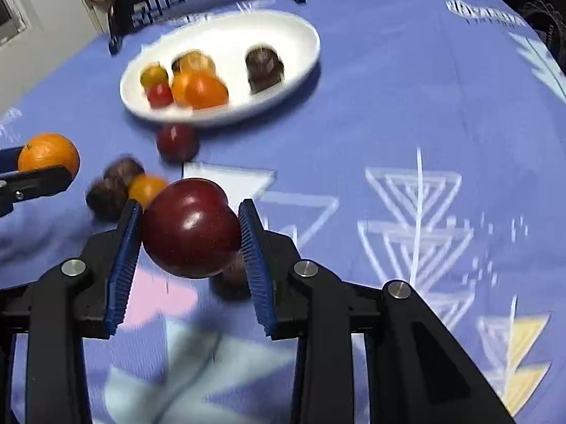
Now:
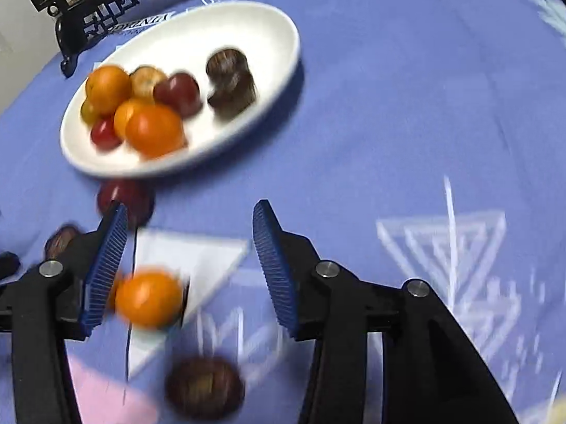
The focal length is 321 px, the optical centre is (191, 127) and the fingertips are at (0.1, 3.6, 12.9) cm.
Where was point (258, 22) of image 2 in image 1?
[289, 29]
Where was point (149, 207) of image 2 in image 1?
[196, 147]
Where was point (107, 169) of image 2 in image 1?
[165, 117]
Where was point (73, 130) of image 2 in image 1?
[134, 89]
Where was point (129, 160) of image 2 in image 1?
[182, 113]
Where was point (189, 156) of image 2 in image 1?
[229, 116]
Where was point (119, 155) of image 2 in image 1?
[172, 110]
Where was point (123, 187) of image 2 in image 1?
[181, 128]
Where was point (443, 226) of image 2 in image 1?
[413, 176]
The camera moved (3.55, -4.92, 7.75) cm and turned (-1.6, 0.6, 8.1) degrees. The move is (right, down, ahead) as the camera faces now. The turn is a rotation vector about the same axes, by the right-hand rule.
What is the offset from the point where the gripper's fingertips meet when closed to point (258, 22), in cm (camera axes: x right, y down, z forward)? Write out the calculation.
In image 1: (289, 29)
Lens distortion: too large to triangulate
Depth ≈ 32.9 cm
Right of the camera ≈ 7.2 cm
Down from the camera ≈ -11.4 cm
From the fingertips = (right, down, depth) - fingertips = (7.2, -11.4, 32.9) - (0.1, 3.6, 12.9) = (7.1, -15.0, 20.0) cm
Between the fingers? no
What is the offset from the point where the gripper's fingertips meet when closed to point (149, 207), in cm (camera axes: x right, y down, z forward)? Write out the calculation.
In image 1: (196, 147)
Lens distortion: small
Corrected for the turn = (196, 147) rotated by (1.6, -0.6, -8.1) degrees = (195, 137)
Shift in y = 137 - 207 = -70 px
Pixels from centre = 137 - 127 = 10 px
Depth = (focal length · move down - pixels from centre · move ahead) / shift = (321 · (-4.92) - 10 · 7.75) / (-70) = (-1579.32 - 77.5) / (-70) = -1656.82 / (-70) = 23.7 cm
Right of the camera ≈ -3.2 cm
Down from the camera ≈ 6.1 cm
From the fingertips = (right, down, depth) - fingertips = (-3.2, 6.1, 23.7) - (0.1, 3.6, 12.9) = (-3.3, 2.5, 10.8) cm
Between the fingers? no
